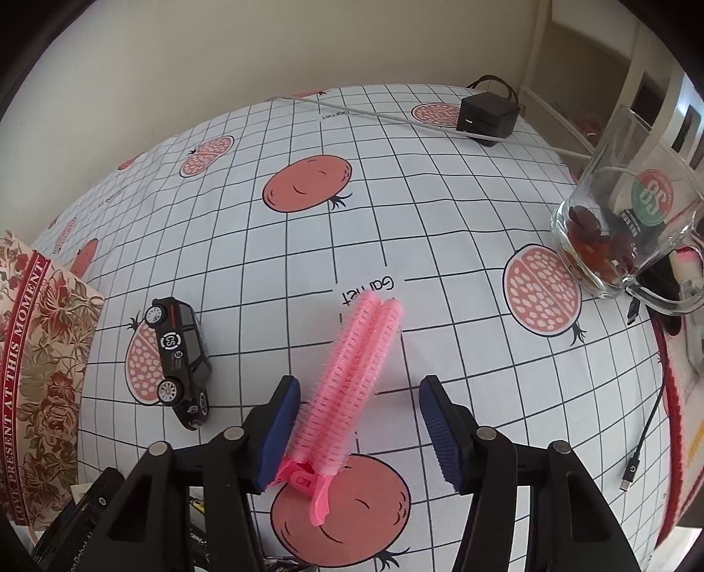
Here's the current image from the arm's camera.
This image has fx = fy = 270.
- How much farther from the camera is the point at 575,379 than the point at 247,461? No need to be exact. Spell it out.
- two inches
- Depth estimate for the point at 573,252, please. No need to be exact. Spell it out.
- five inches
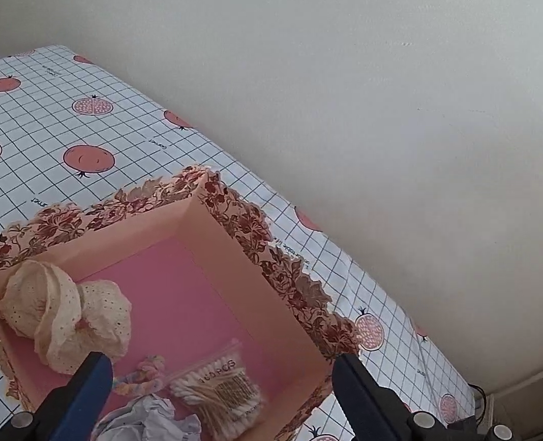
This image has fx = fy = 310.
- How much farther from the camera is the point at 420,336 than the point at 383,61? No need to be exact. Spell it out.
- four inches
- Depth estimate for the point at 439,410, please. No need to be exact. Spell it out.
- sixteen inches
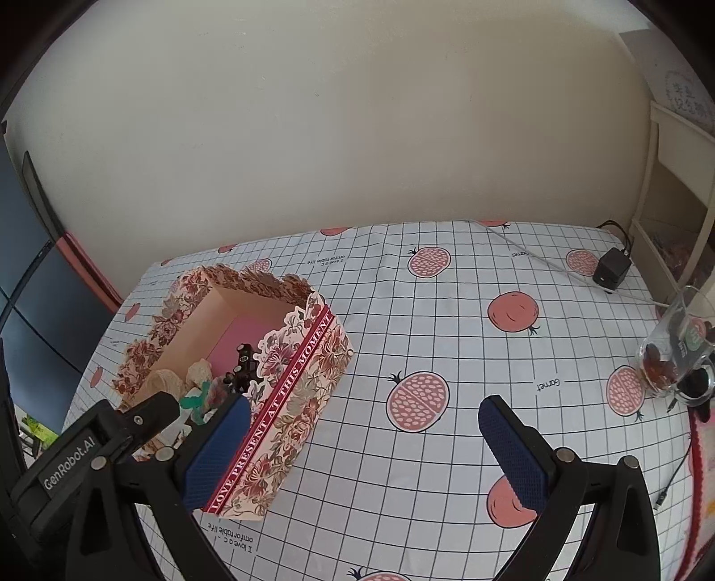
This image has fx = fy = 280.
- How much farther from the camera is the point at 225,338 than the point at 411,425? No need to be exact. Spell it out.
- five inches
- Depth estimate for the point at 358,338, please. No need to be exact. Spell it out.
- twelve inches
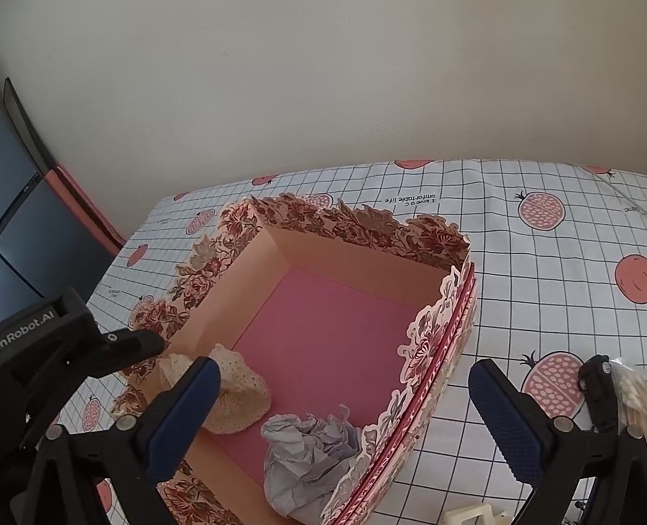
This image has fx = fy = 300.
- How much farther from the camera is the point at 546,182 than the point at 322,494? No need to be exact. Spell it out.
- six inches
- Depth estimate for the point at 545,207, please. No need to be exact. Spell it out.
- eleven inches
